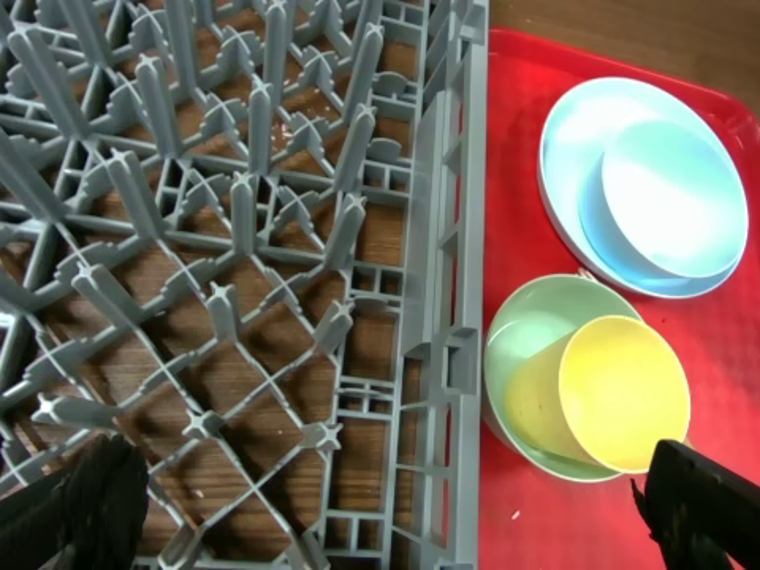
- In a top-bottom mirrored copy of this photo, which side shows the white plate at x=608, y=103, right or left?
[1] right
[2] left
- 1
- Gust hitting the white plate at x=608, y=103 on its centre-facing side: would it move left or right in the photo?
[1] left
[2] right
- 2
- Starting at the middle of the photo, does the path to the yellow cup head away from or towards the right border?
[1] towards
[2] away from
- 1
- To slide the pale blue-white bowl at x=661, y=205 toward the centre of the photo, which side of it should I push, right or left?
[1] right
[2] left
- 1
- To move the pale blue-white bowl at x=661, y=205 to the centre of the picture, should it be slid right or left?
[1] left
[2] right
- 1
